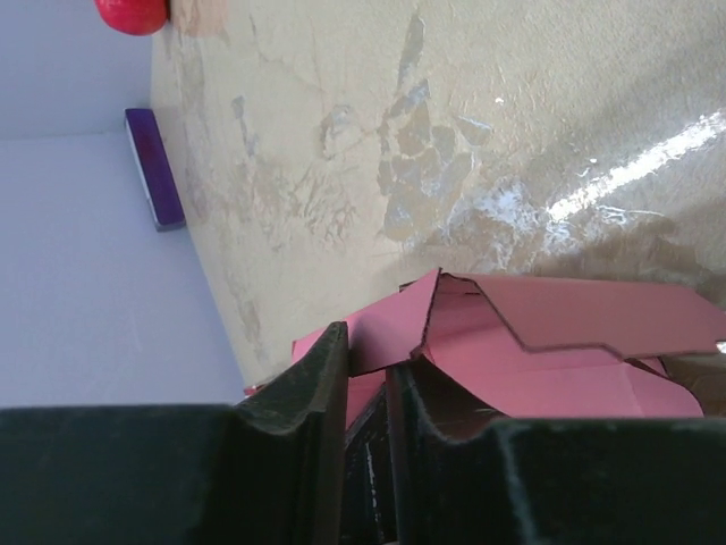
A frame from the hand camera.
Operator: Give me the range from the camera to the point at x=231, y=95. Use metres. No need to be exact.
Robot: Roughly 0.41 metres from the viewpoint.
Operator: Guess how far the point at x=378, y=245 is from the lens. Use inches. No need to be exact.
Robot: Maybe 11 inches.
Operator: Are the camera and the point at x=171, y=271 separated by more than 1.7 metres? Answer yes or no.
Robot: No.
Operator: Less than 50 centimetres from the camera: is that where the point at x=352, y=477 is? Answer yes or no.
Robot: Yes.
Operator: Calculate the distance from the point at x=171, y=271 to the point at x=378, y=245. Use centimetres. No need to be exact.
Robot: Around 54 centimetres.
